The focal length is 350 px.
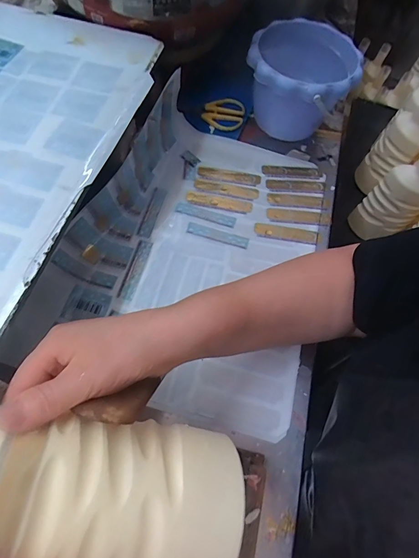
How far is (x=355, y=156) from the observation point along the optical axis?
1.068 m

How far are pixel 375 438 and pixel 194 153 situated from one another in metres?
0.430

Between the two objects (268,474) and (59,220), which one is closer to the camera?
(59,220)

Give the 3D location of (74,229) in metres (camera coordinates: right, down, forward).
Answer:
(-0.152, -0.056, 0.400)

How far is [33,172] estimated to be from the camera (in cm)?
33.5

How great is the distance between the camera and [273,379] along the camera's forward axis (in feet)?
1.295

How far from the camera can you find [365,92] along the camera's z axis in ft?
4.451

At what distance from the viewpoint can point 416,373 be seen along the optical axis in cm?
24.0

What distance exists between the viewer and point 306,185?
51.9cm

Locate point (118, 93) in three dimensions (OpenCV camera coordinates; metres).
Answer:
(-0.099, -0.201, 0.385)

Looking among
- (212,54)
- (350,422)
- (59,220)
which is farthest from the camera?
(212,54)

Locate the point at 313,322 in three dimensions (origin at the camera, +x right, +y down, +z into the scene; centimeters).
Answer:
(9.6, 4.1, 32.7)

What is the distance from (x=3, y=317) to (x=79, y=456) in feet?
0.416

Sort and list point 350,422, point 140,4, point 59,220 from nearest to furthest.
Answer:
1. point 350,422
2. point 59,220
3. point 140,4

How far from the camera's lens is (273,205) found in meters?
0.496

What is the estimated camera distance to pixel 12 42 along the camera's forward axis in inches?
16.19

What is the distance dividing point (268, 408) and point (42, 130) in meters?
0.369

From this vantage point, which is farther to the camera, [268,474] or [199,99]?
[199,99]

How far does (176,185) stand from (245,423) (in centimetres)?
32.1

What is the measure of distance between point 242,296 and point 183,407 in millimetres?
162

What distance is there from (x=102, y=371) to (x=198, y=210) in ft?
0.982

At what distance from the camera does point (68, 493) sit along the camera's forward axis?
0.209 m
